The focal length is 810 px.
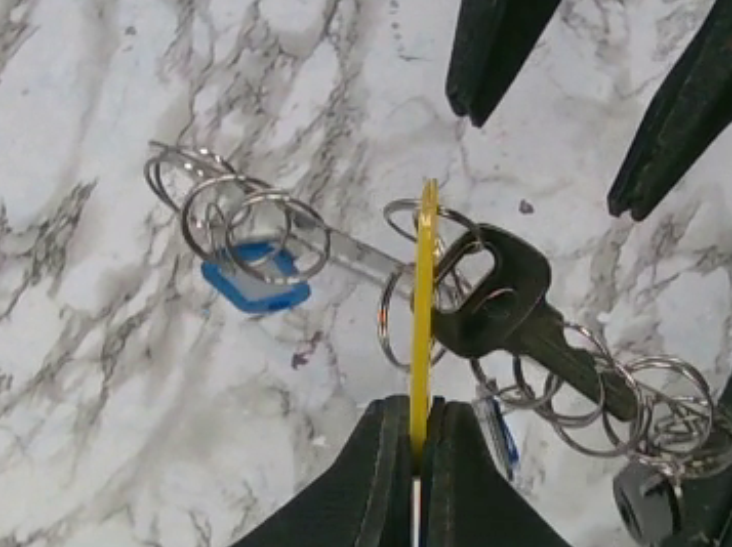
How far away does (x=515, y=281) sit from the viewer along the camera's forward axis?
152 mm

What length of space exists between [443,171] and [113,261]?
198mm

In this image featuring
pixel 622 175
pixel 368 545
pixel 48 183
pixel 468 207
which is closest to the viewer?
pixel 368 545

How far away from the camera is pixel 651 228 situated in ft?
1.424

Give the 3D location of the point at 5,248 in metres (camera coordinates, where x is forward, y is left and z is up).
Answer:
(0.500, 0.210, 0.014)

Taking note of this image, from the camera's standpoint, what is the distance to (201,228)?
0.475m

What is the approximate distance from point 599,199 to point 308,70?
19.3cm

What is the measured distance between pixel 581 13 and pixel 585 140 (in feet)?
0.280

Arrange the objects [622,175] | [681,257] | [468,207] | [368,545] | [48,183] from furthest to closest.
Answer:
[48,183]
[468,207]
[681,257]
[622,175]
[368,545]

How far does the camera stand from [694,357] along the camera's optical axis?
40.9 centimetres

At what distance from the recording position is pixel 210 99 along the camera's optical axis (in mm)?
508

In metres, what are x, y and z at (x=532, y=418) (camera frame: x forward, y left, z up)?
(0.415, -0.088, -0.077)

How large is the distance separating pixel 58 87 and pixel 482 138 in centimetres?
26.7

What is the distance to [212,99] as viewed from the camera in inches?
20.01

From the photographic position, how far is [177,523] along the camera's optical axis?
0.430 m

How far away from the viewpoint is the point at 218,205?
0.480m

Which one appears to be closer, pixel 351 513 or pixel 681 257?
pixel 351 513

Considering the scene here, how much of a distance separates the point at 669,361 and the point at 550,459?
0.080 metres

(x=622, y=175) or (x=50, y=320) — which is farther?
(x=50, y=320)

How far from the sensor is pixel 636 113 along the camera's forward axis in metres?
0.457

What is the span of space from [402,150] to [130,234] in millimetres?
166

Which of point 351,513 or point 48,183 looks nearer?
point 351,513

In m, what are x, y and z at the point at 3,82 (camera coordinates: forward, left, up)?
(0.538, 0.225, 0.118)
